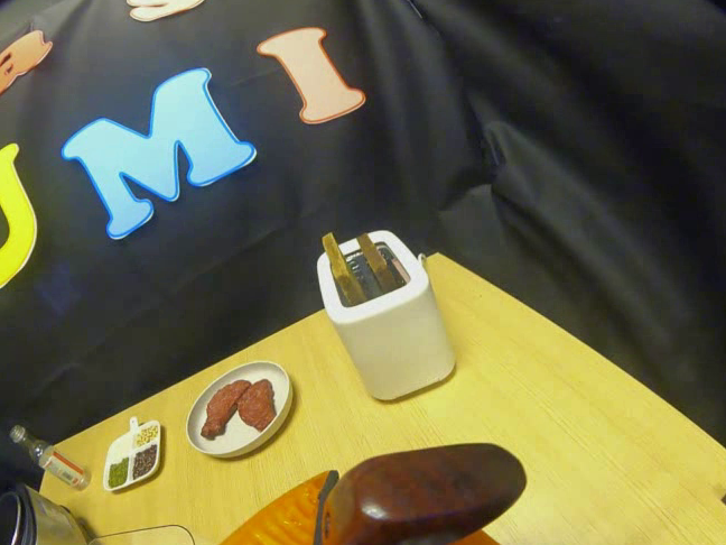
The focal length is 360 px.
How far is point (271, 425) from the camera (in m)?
0.468
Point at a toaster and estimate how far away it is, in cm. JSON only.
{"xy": [387, 319], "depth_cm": 36.4}
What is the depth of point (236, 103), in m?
0.555
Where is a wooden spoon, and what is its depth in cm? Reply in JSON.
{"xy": [417, 504], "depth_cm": 5.7}
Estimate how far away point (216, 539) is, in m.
0.356
